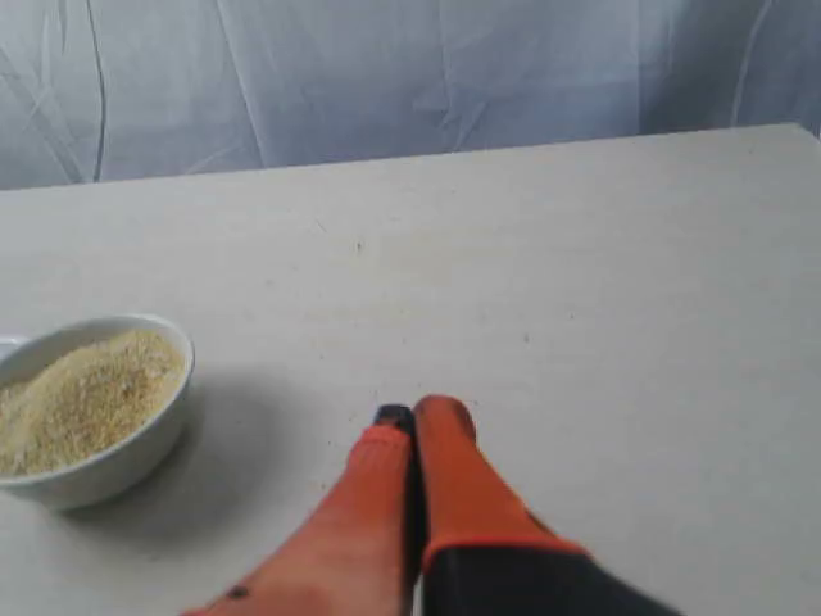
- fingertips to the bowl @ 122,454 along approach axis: 6.6 inches
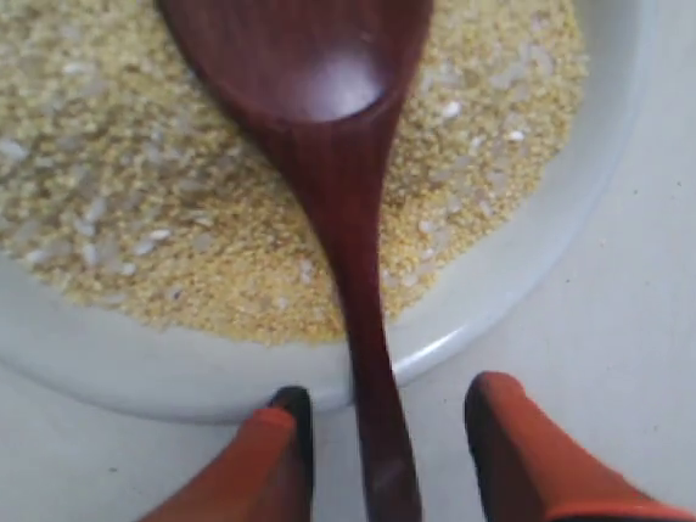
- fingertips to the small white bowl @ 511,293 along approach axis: 0.8 inches
